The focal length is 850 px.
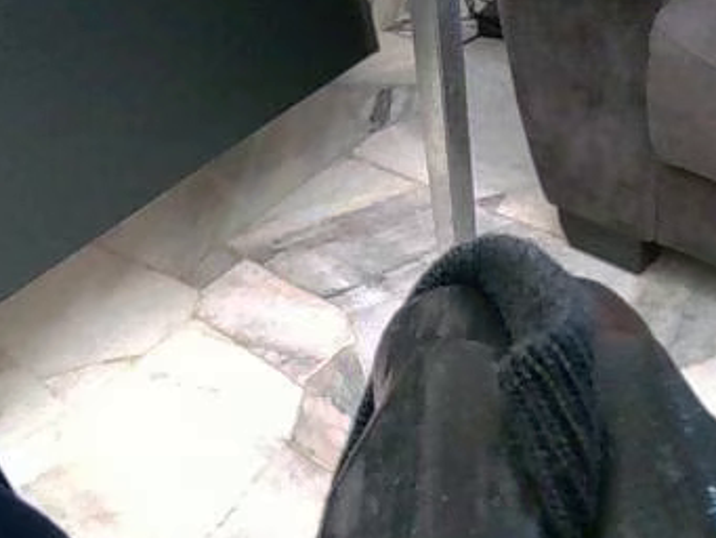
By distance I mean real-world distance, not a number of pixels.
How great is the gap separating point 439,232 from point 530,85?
48.9 cm

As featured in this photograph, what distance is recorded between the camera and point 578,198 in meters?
1.023

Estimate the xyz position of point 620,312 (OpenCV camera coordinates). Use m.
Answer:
(0.024, 0.004, 0.078)

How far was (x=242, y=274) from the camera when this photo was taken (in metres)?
1.252

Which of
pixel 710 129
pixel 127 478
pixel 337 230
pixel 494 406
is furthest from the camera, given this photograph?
pixel 337 230

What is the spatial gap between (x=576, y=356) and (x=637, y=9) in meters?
0.822

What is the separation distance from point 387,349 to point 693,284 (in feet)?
3.384

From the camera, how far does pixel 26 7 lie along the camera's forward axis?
2.947 feet

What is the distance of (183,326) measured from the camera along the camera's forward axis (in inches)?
47.02

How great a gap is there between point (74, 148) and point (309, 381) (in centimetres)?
38.6

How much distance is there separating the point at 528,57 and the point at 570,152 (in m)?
0.117

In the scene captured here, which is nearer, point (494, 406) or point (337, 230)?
point (494, 406)

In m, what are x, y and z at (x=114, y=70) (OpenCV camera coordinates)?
(-0.272, -0.220, 0.982)

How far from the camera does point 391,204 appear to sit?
4.257ft

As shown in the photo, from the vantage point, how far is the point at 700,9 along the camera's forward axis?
76.2 cm

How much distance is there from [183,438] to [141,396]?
0.351 feet

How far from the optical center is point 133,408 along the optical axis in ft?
3.598

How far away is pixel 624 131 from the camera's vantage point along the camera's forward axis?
900 millimetres

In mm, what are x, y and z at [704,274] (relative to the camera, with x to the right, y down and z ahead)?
(428, 7, 1040)

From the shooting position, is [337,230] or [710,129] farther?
[337,230]

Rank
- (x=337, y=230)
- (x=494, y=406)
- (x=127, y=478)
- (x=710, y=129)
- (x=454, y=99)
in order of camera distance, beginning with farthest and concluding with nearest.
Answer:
(x=337, y=230)
(x=127, y=478)
(x=710, y=129)
(x=454, y=99)
(x=494, y=406)

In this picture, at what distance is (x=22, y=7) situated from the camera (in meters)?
0.895
